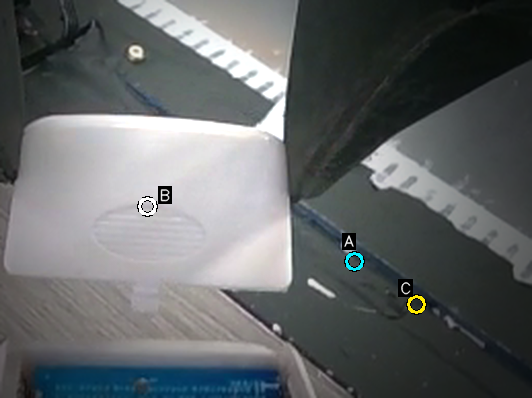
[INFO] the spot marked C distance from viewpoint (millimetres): 345
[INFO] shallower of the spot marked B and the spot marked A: spot marked B
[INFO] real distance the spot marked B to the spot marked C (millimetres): 221
